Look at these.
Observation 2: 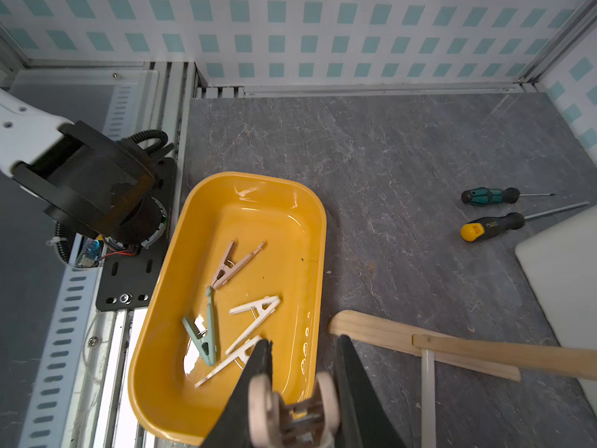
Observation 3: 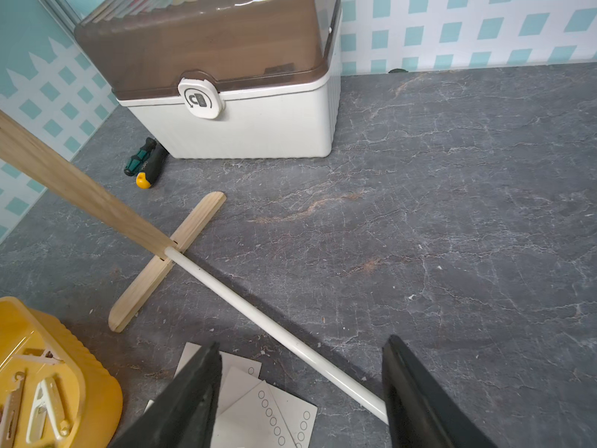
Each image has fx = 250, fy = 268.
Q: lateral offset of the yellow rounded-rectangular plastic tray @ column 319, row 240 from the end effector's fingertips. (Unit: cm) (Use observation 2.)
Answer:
2.2 centimeters right.
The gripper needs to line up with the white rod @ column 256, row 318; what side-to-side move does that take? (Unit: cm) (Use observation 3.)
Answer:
Around 4.9 centimeters left.
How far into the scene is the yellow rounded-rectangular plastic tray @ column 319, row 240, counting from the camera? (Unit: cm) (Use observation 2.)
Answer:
Roughly 28.5 centimeters.
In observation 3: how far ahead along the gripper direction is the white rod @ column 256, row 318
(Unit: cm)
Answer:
Approximately 14.2 centimeters.
